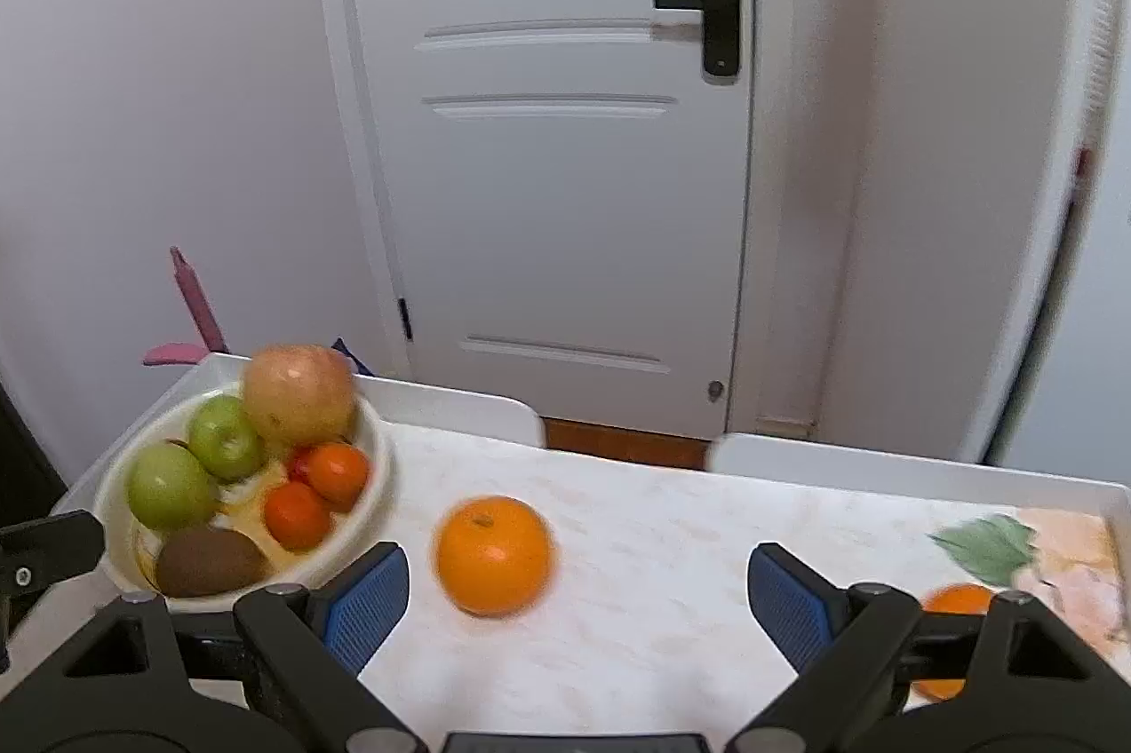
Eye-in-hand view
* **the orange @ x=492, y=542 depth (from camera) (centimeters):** 30.6
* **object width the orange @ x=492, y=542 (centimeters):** 5.7
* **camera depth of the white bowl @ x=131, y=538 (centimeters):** 34.7
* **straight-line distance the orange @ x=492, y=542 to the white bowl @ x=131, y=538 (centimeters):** 24.6
